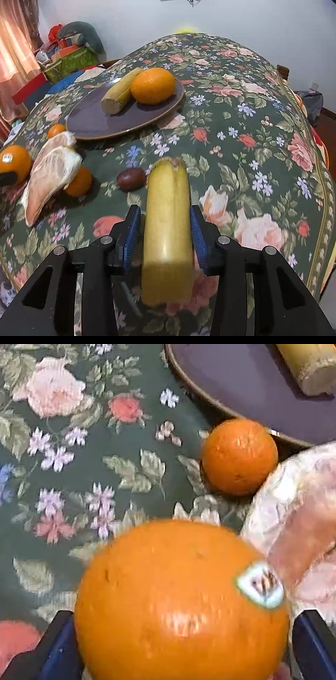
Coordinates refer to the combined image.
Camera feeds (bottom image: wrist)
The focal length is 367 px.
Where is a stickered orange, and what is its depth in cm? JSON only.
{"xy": [183, 621], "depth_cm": 8.4}
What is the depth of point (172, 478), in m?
0.18
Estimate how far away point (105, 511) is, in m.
0.16
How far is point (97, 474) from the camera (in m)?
0.17
